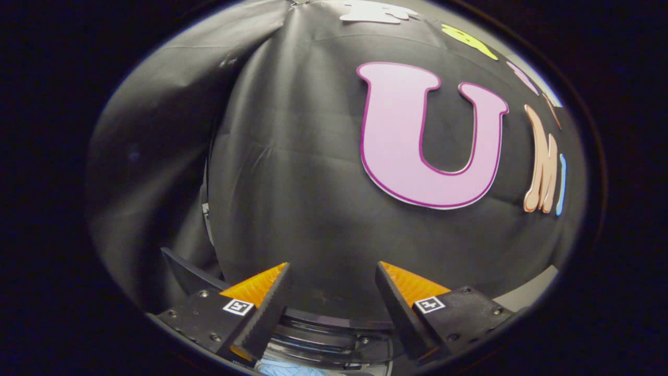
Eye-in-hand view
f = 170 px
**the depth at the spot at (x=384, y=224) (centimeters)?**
~28.3 centimeters

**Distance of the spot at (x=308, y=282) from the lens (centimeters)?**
~31.9 centimeters

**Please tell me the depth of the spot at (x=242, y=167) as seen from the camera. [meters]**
~0.266 meters

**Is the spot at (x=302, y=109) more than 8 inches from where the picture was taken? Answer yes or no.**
yes

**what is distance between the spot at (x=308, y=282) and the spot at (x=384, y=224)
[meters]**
~0.217 meters

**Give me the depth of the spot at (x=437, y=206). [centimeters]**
~25.8 centimeters

